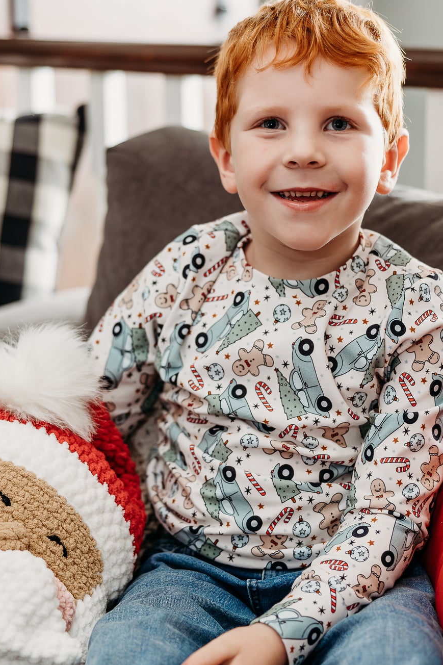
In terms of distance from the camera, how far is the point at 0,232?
1.74 metres

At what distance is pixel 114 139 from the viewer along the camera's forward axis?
206 centimetres

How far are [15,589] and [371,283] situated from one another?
49 cm

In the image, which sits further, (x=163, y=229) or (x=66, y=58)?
(x=66, y=58)

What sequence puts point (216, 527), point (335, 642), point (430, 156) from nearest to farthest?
point (335, 642) → point (216, 527) → point (430, 156)

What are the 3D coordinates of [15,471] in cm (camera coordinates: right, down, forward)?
(-20, 14, 92)

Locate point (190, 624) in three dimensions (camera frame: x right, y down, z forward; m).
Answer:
(-0.03, 0.28, 0.90)

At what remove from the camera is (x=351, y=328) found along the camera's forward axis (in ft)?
3.30

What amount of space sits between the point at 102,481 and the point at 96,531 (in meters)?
0.05

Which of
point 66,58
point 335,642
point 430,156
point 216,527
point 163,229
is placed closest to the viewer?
point 335,642

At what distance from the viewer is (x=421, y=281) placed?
100 centimetres

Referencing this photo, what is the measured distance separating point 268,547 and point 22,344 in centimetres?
35

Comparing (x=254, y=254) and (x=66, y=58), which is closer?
(x=254, y=254)

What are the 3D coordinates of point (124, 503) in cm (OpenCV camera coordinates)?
(-10, 18, 98)

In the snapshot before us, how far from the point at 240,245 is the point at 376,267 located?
0.58 feet

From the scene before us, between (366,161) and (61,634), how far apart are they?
548mm

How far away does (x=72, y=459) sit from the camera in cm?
95

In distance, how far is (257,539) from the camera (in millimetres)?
1010

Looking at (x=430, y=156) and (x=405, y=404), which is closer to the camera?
(x=405, y=404)

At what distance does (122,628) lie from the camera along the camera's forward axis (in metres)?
0.85

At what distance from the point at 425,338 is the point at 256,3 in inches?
125

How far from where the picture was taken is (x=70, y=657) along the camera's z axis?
2.72 ft

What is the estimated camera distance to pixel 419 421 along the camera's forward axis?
37.1 inches
